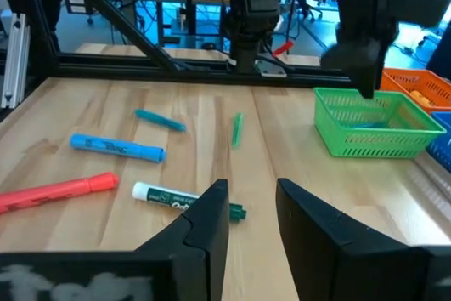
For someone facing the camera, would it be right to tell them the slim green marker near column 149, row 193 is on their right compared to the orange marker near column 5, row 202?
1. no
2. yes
1.
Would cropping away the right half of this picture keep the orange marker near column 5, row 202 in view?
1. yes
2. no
1.
